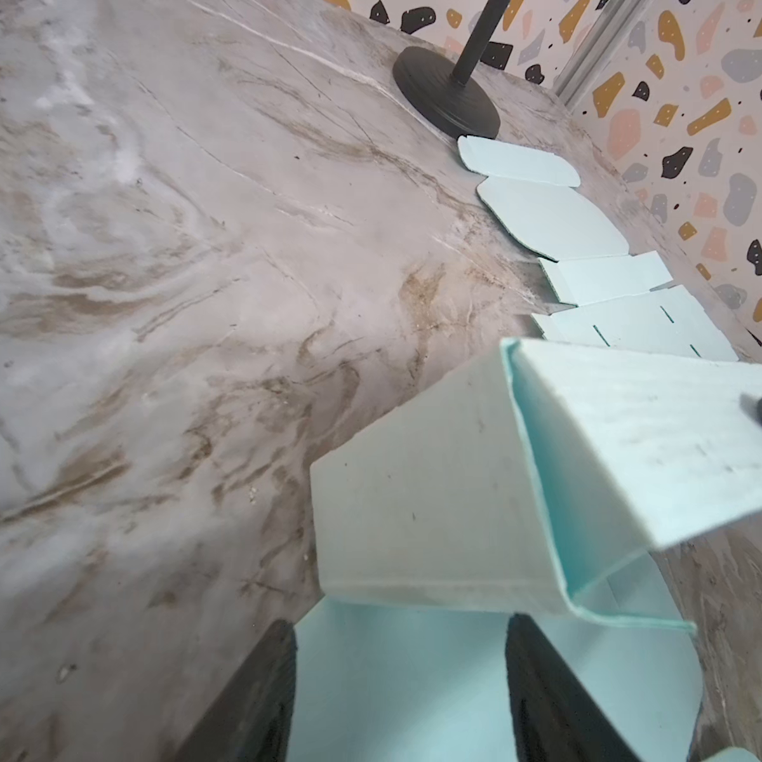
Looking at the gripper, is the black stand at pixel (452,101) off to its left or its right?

Right for the black stand at pixel (452,101).

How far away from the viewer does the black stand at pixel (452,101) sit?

It's about 383 mm away.

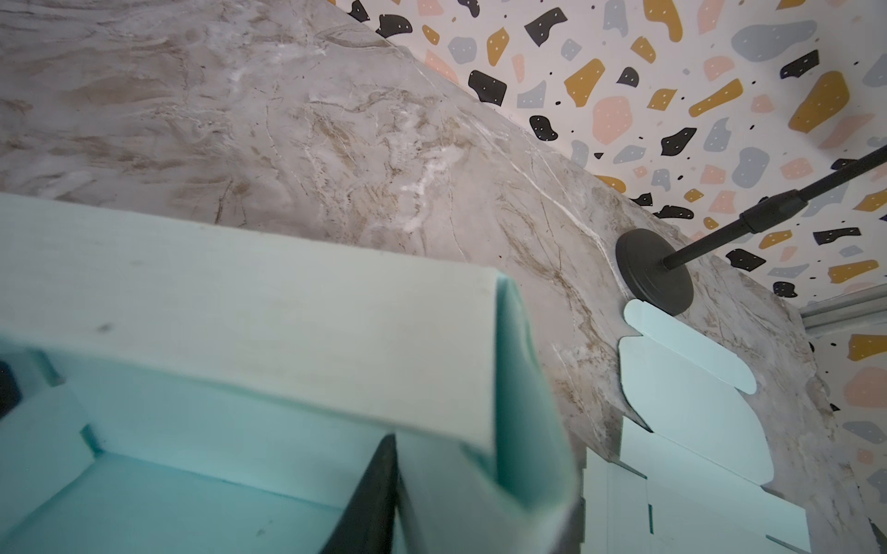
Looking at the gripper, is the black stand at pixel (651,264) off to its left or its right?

Right for the black stand at pixel (651,264).

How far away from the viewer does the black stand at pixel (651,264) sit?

It's about 390 mm away.

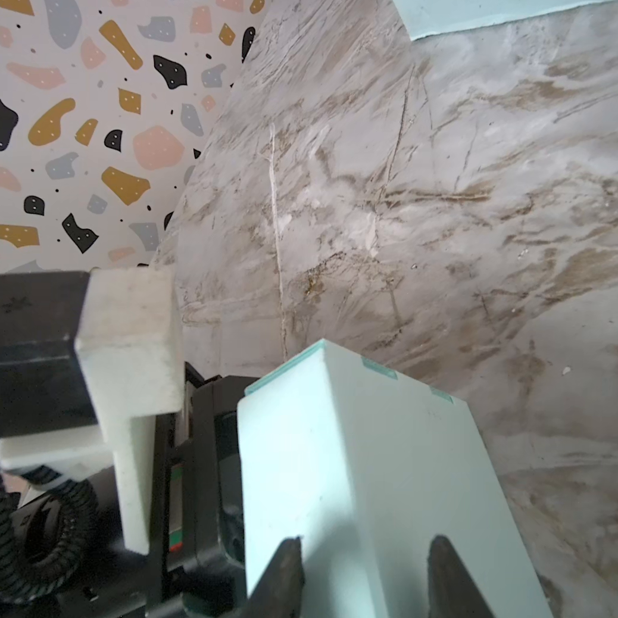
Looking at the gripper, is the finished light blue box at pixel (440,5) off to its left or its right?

Right for the finished light blue box at pixel (440,5).

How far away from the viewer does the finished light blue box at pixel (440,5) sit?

It's about 264 mm away.

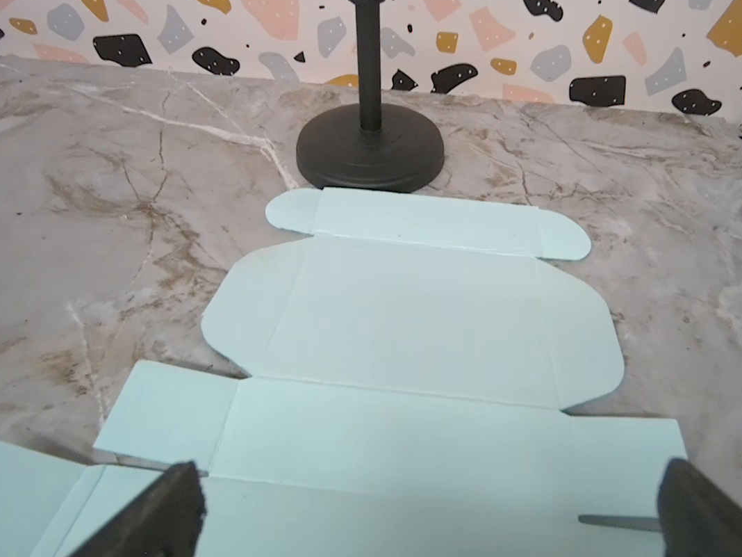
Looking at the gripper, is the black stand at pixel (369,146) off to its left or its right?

Left for the black stand at pixel (369,146).

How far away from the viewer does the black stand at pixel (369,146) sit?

It's about 343 mm away.

